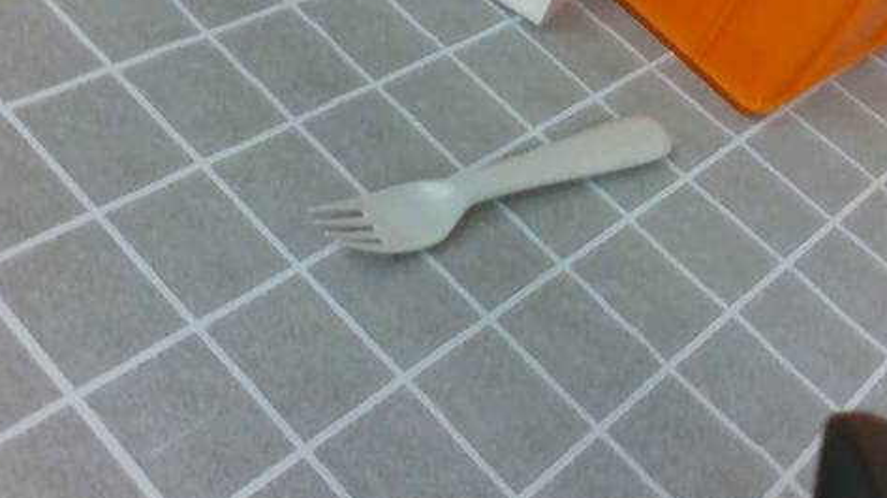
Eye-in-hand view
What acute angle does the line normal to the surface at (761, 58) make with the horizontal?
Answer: approximately 10°
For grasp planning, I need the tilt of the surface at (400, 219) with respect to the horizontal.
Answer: approximately 9°
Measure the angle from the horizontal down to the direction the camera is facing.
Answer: approximately 48°
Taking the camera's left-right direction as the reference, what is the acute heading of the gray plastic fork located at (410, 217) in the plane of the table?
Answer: approximately 32°
